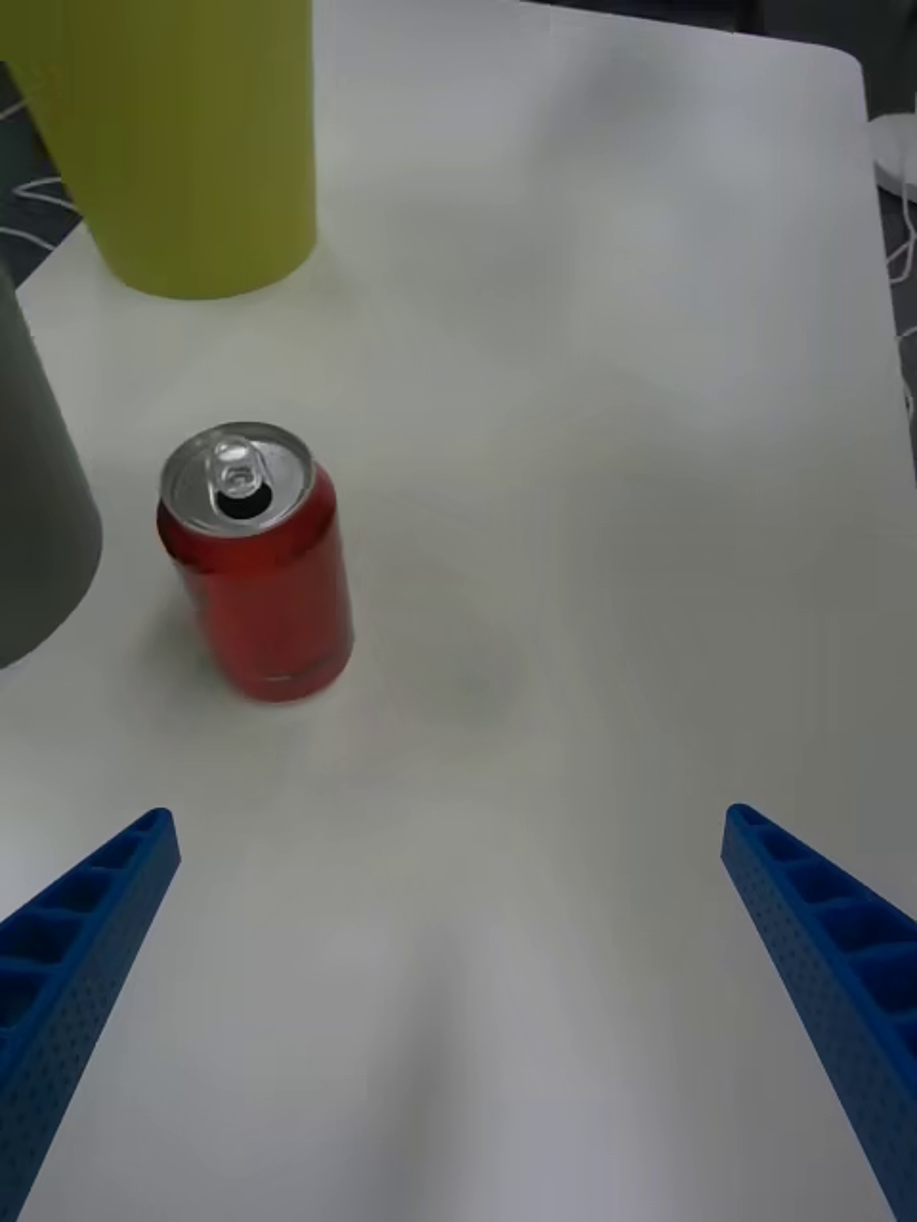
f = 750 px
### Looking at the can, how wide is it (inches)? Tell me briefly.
The true width of the can is 2.4 inches.

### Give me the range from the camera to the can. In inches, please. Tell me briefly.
The z-distance from the camera to the can is 10.1 inches.

